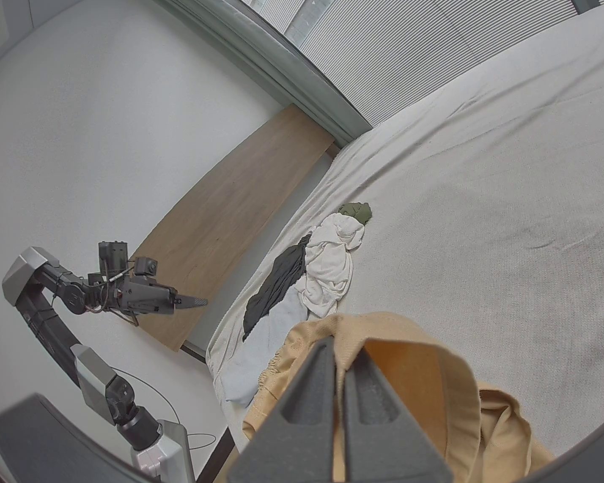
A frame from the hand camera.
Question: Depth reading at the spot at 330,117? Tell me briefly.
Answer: Close to 49.1 in.

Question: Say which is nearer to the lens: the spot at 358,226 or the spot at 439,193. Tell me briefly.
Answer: Closer: the spot at 439,193

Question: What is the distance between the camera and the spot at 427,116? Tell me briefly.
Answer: That's 24.5 in.

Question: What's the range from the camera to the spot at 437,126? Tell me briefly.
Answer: 20.0 in.

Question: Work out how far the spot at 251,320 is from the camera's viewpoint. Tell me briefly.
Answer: It's 23.6 in away.

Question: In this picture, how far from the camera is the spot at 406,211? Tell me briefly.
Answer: Maybe 16.0 in.

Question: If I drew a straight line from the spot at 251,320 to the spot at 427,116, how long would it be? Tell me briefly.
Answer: 34.7 in or so.

